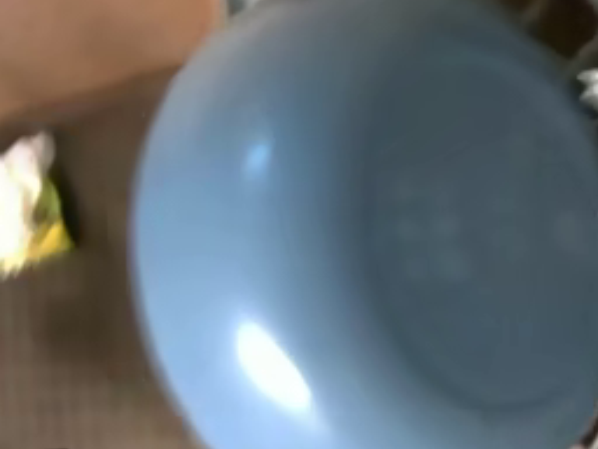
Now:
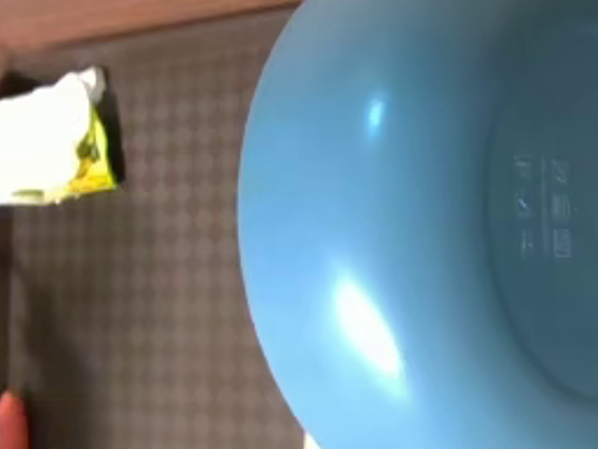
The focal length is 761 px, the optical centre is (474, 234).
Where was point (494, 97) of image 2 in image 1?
[369, 132]
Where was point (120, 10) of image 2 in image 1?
[63, 76]
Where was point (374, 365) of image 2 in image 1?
[275, 397]
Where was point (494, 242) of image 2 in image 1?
[380, 268]
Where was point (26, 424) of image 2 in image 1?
out of view
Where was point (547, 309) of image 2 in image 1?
[444, 327]
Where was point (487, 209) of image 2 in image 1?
[369, 238]
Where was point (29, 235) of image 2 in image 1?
out of view
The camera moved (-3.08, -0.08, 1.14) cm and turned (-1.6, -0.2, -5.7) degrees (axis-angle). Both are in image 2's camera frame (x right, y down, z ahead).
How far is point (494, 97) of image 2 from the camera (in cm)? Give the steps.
Same point in image 1: (369, 132)
Lens distortion: small
Without the rotation = (369, 132) rotated by (1.6, 0.2, 5.7) degrees = (383, 101)
Shift in x = 383 - 494 = -111 px
Pixels from centre = 383 - 474 = -91 px
Depth = (focal length * move right - pixels from centre * move ahead) / shift = (761 * (-3.08) - (-91) * 1.14) / (-111) = (-2343.88 - (-103.74)) / (-111) = -2240.14 / (-111) = 20.2 cm
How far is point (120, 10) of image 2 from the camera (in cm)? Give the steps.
Same point in image 1: (63, 76)
Lens distortion: small
Without the rotation = (63, 76) rotated by (1.6, 0.2, 5.7) degrees = (82, 14)
Shift in x = 82 - 120 = -38 px
Pixels from centre = 82 - 474 = -392 px
Depth = (focal length * move right - pixels from centre * move ahead) / shift = (761 * (-3.08) - (-392) * 1.14) / (-38) = (-2343.88 - (-446.88)) / (-38) = -1897 / (-38) = 49.9 cm
